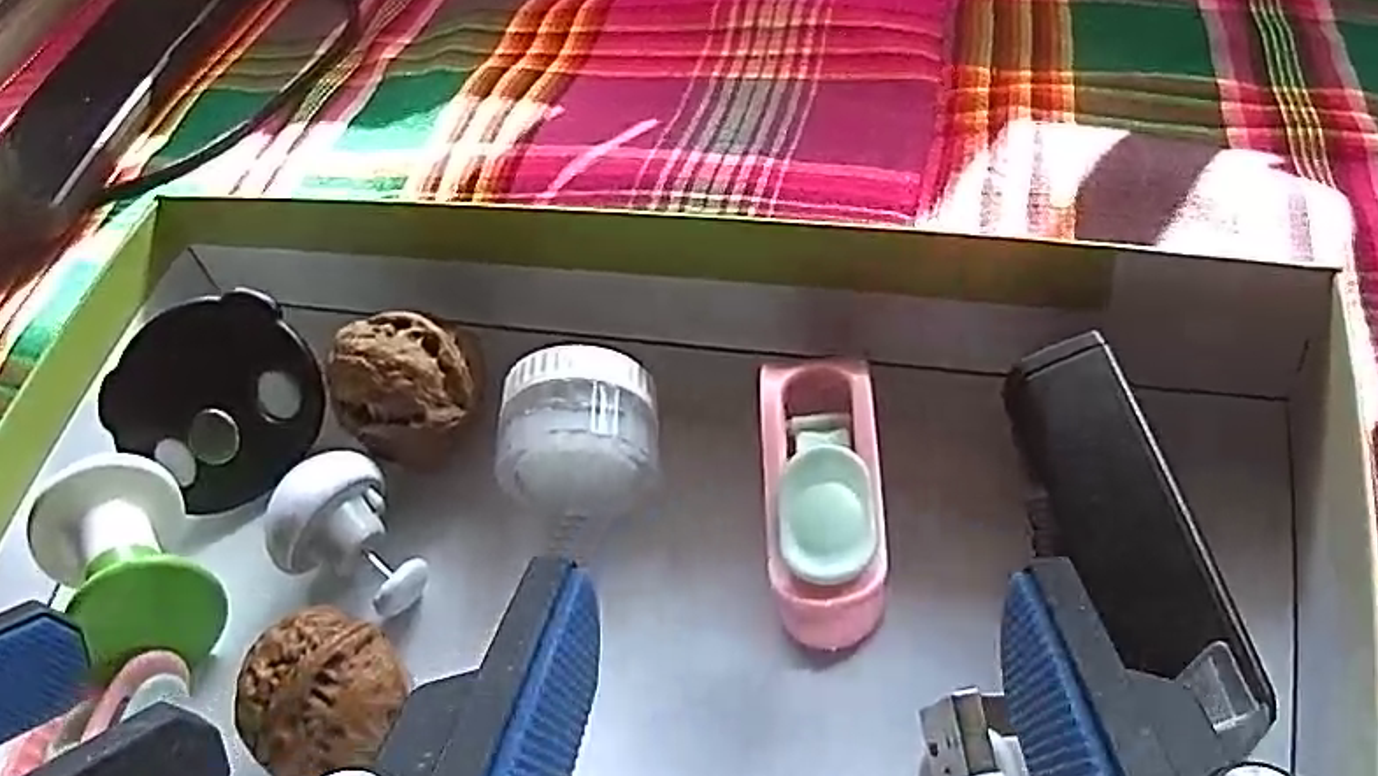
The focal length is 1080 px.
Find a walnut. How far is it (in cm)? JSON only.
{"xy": [399, 381], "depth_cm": 18.1}
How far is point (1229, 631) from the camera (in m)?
0.13
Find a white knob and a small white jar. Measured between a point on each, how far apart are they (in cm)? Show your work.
White knob: at (334, 518), depth ≈ 17.2 cm
Small white jar: at (580, 431), depth ≈ 16.9 cm
Gap in the image plane ≈ 4.8 cm
Depth gap = 17.2 - 16.9 = 0.3 cm
Distance = sqrt(gap in the image plane^2 + depth gap^2) = sqrt(4.8^2 + 0.3^2) = 4.8 cm
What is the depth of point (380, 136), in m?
0.28
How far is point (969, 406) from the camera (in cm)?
19.1
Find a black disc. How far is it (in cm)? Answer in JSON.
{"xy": [211, 404], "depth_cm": 19.0}
